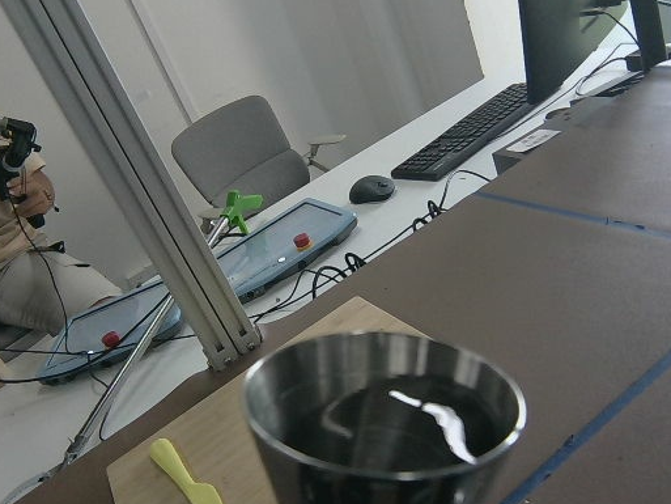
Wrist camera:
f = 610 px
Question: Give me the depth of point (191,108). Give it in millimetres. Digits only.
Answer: 2531

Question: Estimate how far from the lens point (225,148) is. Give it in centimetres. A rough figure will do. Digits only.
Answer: 218

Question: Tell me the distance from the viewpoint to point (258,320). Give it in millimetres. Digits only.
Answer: 1006

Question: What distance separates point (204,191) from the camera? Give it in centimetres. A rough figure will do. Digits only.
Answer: 213

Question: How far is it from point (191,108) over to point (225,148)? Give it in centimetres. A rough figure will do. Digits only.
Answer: 47

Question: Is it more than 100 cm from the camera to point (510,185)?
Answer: No

